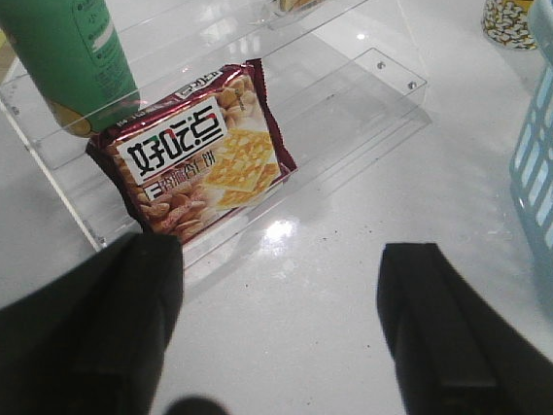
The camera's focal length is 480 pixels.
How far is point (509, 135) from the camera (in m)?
0.483
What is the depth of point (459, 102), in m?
0.516
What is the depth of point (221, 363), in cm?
35.6
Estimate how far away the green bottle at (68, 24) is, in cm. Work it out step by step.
Physical size ≈ 6.4 cm
Endpoints: (15, 52), (106, 6)
Size in pixels = √((106 − 15)² + (52 − 6)²) = 102 px
Depth = focal length × physical size ÷ size in pixels = 480 × 6.4 ÷ 102 = 30.1 cm
